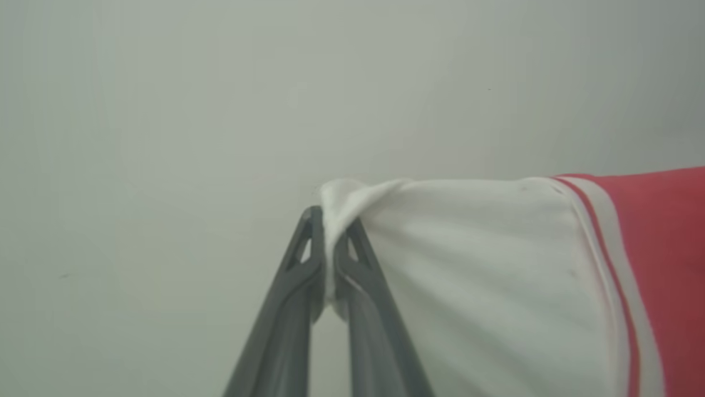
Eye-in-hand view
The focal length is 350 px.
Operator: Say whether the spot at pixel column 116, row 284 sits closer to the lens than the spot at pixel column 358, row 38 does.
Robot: Yes
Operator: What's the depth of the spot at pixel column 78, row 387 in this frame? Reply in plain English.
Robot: Roughly 0.503 meters.
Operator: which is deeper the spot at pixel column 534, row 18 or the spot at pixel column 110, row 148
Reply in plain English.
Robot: My answer is the spot at pixel column 534, row 18.
